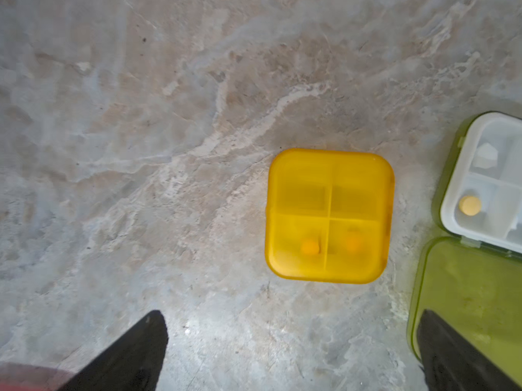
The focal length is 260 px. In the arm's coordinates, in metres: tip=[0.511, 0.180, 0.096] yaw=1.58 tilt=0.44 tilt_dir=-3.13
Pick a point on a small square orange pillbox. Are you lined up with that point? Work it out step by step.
Small square orange pillbox: at (329, 215)
Spot straight below the gripper: (288, 263)
Offset right in the picture: about 0.024 m
Offset up in the picture: about 0.028 m
Picture right, in the arm's axes = (cos(yaw), sin(yaw)) = (cos(1.58), sin(1.58)) = (-0.009, 1.000)
Picture up, in the arm's axes = (-sin(yaw), cos(yaw)) = (-1.000, -0.009)
Move = offset right * picture right + offset up * picture up = 0.024 * (-0.009, 1.000) + 0.028 * (-1.000, -0.009) = (-0.028, 0.024) m
Target = tip + move = (0.511, 0.180) + (-0.028, 0.024) = (0.483, 0.204) m
Distance to move = sqrt((-0.028)^2 + 0.024^2) = 0.037 m
Lined up (within 0.02 m)? 0.037 >= 0.02, so no
